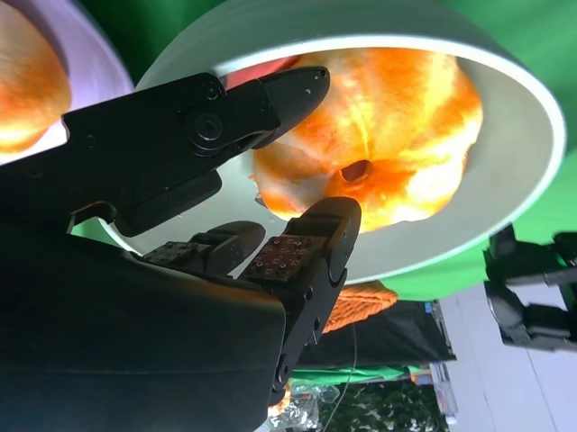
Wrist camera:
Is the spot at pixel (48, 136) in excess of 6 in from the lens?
Yes
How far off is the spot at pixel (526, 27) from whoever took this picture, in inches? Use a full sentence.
From where the picture was taken, the spot at pixel (526, 27) is about 7 in away.
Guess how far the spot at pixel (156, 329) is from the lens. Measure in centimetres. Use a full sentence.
In camera coordinates, the spot at pixel (156, 329) has a depth of 5 cm.
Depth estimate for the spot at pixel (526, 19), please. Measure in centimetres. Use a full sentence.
The range from the camera to the spot at pixel (526, 19) is 18 cm.
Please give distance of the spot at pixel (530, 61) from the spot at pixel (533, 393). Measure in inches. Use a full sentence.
The direct distance between the spot at pixel (530, 61) and the spot at pixel (533, 393) works out to 93 in.
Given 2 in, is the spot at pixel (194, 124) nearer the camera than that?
No
